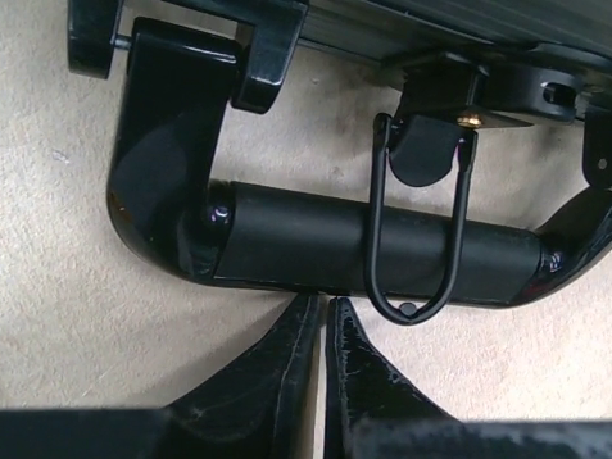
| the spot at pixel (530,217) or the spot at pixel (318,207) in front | spot at pixel (318,207) |
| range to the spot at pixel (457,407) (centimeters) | 17.9 |
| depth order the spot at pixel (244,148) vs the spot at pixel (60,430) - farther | spot at pixel (244,148) |
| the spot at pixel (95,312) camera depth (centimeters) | 13.6 |
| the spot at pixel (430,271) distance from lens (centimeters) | 14.2 |
